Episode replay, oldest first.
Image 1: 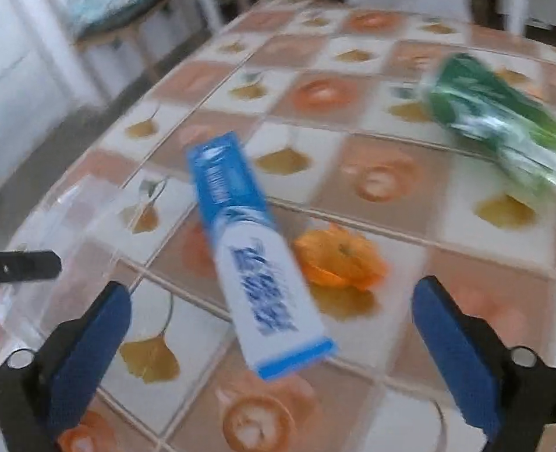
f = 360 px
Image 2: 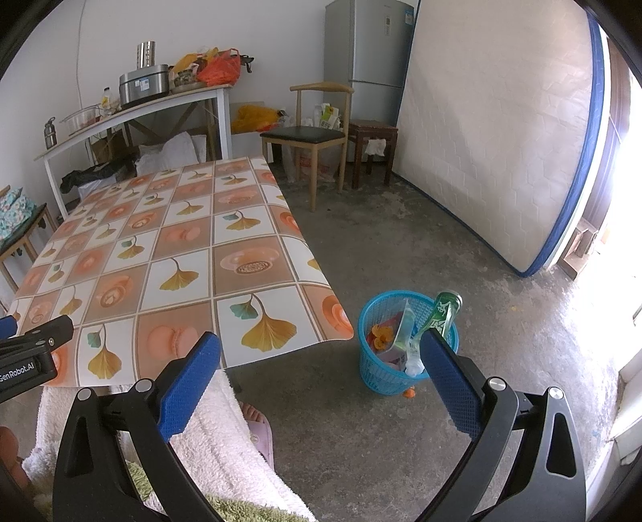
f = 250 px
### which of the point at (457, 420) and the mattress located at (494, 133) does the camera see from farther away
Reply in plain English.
Depth comparison of the point at (457, 420) and the mattress located at (494, 133): the farther is the mattress located at (494, 133).

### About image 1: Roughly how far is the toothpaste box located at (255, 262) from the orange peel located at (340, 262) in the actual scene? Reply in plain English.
Between the toothpaste box located at (255, 262) and the orange peel located at (340, 262), the distance is 2.1 inches.

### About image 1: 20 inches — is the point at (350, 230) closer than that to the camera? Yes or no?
Yes

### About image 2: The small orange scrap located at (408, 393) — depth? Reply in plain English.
The distance from the camera to the small orange scrap located at (408, 393) is 23.4 inches.

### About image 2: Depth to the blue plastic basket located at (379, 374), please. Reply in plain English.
The camera depth at the blue plastic basket located at (379, 374) is 19.8 inches.

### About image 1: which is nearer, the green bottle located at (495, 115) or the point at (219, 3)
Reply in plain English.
Between the green bottle located at (495, 115) and the point at (219, 3), the one closer to the camera is the green bottle located at (495, 115).

